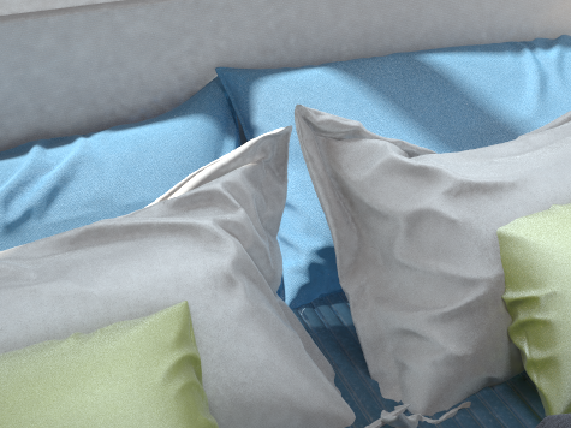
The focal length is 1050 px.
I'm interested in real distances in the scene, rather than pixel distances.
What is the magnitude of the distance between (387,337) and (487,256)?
0.61ft

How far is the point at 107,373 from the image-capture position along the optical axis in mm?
1361

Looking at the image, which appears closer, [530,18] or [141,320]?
[141,320]

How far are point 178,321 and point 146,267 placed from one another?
102 mm

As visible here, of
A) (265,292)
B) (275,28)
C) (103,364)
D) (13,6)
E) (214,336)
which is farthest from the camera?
(275,28)

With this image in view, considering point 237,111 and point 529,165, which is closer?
point 529,165

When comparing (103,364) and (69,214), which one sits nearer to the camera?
(103,364)

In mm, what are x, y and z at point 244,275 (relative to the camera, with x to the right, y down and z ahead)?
(-56, 83, 1570)

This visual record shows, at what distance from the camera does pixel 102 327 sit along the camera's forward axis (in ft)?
4.83

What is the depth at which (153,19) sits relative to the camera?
6.28 feet

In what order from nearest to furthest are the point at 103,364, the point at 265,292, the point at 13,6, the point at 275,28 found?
1. the point at 103,364
2. the point at 265,292
3. the point at 13,6
4. the point at 275,28

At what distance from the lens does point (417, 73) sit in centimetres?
196

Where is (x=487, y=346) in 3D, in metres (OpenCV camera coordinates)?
(0.29, 0.18, 1.56)

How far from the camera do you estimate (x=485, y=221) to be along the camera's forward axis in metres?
1.59

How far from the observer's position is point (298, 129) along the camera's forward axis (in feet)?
5.40

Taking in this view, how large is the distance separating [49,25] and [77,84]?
0.12m

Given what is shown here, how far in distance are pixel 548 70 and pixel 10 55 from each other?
3.29ft

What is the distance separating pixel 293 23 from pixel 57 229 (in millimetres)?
598

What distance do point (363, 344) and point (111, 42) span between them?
705 millimetres

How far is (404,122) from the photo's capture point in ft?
6.26

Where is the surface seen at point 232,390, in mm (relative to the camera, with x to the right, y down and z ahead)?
(-64, 220, 1483)

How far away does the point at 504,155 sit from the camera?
5.67 feet

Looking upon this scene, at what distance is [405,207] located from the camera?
1.61 metres
